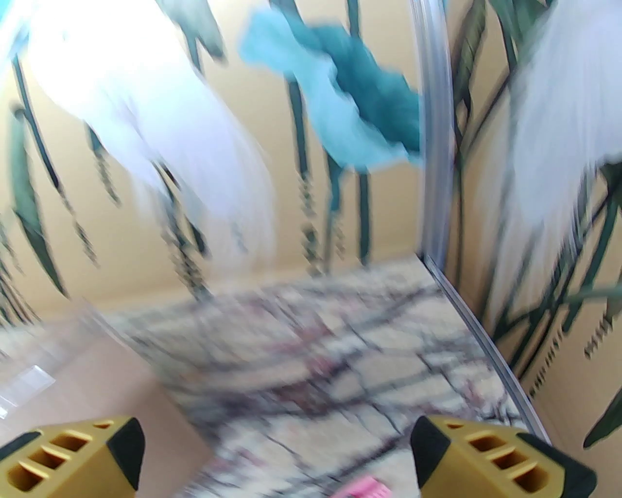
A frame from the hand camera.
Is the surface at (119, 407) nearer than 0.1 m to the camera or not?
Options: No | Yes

No

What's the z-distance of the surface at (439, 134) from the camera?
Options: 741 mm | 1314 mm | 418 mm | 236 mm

418 mm

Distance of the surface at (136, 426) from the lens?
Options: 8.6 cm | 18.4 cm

8.6 cm

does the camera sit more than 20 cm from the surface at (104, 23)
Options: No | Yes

Yes

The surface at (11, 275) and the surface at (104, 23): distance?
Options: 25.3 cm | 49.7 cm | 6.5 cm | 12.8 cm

49.7 cm

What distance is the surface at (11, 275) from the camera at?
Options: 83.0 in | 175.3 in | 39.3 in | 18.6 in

18.6 in

